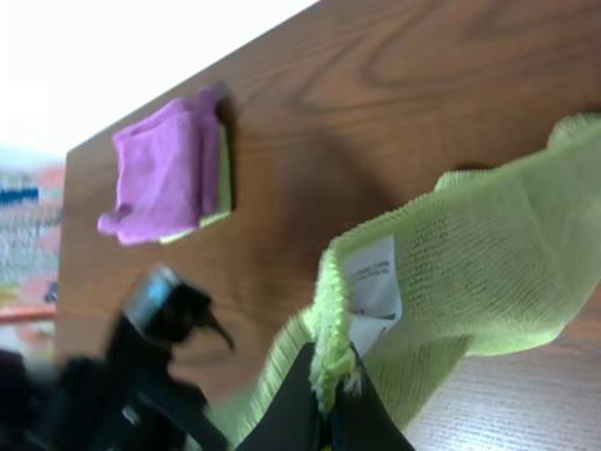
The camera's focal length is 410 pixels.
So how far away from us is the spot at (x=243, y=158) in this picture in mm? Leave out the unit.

497

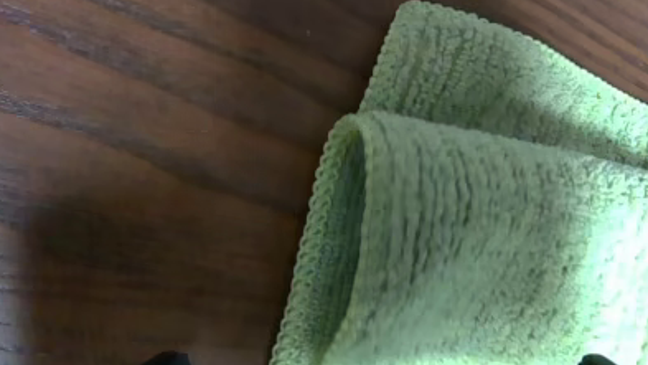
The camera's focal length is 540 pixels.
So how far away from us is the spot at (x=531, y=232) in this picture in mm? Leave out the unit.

122

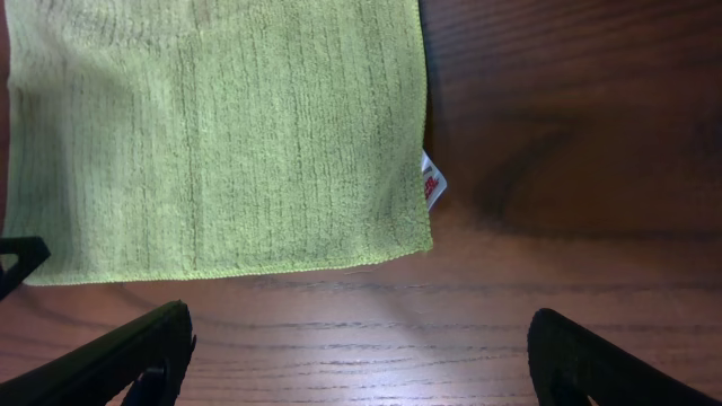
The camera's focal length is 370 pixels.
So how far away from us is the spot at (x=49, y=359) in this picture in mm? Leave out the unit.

252

